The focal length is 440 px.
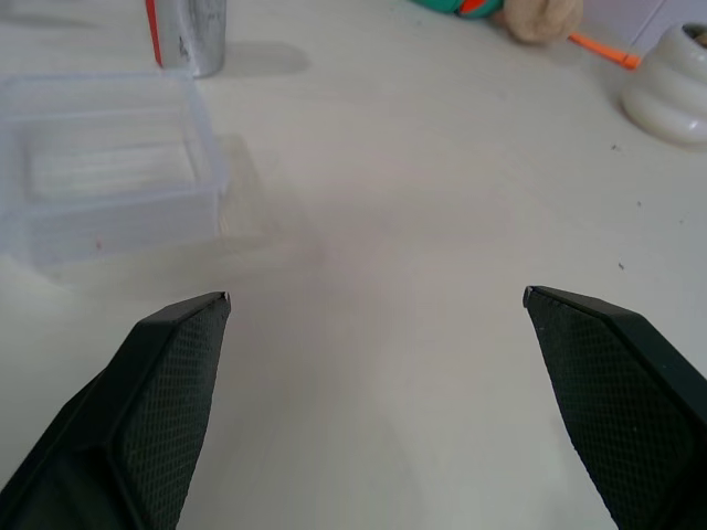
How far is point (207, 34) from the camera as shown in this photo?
0.312 metres

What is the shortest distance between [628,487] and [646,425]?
0.011m

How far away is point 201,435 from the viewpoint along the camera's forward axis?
8.3 centimetres

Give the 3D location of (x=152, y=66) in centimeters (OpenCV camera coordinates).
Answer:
(-14.6, -15.0, 32.9)

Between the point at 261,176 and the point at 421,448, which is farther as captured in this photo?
the point at 261,176

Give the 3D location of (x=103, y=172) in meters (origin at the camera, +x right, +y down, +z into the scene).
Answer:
(-0.143, -0.054, 0.258)

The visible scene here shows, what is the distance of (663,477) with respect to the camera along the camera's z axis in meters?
0.061

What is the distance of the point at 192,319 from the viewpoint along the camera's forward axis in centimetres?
8.0

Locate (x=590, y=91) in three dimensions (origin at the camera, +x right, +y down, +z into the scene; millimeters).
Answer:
(265, -188, 468)

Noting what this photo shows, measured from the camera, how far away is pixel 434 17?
19.42 inches

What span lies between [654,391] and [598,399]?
1.3 cm

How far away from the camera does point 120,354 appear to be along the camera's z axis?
0.068 metres

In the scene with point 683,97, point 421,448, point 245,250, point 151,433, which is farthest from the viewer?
point 683,97

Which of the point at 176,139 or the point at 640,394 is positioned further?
the point at 176,139

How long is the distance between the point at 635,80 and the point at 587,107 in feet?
0.154

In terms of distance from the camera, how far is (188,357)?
7.7cm

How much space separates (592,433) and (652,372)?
0.019m

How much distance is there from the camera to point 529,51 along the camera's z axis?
0.491m

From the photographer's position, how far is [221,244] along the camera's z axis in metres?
0.245

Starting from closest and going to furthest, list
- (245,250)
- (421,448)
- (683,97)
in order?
(421,448), (245,250), (683,97)

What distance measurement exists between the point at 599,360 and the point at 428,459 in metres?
0.127

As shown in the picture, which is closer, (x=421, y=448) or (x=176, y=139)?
(x=421, y=448)

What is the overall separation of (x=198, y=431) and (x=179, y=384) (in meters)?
0.014
